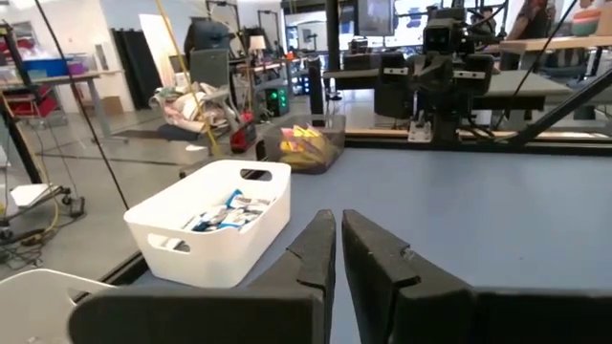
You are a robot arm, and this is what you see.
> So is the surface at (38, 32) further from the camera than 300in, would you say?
no
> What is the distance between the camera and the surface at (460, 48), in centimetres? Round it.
56cm
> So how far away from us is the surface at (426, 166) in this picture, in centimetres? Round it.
62cm
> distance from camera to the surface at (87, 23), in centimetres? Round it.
457cm
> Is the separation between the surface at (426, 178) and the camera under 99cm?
yes
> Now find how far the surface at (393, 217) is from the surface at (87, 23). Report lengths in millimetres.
5834mm
